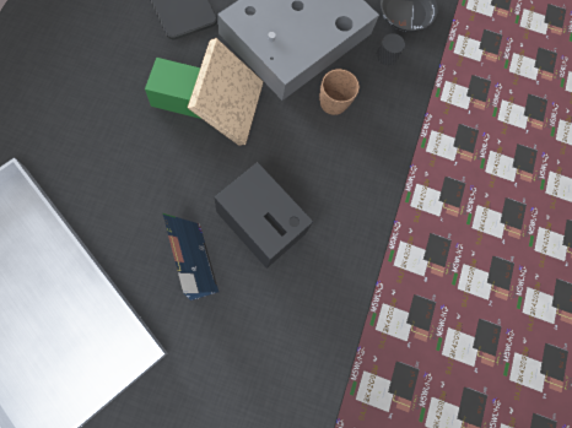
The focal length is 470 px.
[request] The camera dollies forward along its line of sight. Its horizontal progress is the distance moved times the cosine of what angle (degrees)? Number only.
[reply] 73
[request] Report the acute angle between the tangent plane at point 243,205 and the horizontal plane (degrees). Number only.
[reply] 0
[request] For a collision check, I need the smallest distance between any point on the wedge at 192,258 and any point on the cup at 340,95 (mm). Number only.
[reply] 226
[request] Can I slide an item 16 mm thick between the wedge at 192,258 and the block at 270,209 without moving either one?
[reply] Yes
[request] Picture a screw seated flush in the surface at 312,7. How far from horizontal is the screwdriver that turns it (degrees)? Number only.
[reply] 90
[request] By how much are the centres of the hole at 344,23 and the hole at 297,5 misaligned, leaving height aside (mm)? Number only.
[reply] 68
